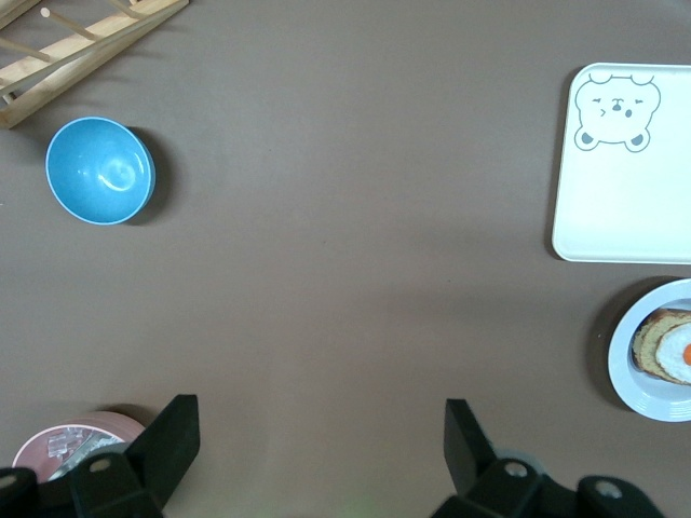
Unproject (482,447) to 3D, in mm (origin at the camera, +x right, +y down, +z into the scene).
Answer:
(37, 51, 116)

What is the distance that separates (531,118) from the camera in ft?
1.86

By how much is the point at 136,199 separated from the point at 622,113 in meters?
0.67

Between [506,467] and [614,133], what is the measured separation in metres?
0.61

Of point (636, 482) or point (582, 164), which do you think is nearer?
point (582, 164)

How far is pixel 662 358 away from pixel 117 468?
66.9 centimetres

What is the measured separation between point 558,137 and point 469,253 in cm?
19.8

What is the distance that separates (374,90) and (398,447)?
53.4 cm

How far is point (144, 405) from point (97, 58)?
1.631ft

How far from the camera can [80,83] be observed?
557 millimetres

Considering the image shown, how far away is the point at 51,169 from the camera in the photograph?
0.53 m

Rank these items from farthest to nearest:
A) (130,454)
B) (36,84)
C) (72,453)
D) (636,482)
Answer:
(636,482) > (72,453) > (36,84) > (130,454)

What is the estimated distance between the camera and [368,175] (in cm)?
58.1

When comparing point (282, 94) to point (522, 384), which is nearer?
point (282, 94)

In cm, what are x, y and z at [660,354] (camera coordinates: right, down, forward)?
(42.2, 12.3, 56.3)

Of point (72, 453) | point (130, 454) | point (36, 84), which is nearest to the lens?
point (130, 454)

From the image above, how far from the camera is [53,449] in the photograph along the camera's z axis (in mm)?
604

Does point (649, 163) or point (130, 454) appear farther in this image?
point (649, 163)

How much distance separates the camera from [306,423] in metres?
0.65

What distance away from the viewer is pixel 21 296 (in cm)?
61.2

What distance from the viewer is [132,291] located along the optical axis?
61.1 cm

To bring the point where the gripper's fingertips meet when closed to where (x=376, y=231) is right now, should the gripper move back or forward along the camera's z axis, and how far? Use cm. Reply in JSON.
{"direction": "forward", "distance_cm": 43.1}

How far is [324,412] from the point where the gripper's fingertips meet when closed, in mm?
512

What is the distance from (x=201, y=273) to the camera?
606 mm

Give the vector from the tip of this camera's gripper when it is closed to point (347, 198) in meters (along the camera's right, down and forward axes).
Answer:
(0.008, -0.154, 0.422)

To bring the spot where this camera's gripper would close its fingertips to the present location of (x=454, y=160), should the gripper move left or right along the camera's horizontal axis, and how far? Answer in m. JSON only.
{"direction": "right", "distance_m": 0.155}

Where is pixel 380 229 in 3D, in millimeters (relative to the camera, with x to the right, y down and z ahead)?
(45, -49, 595)
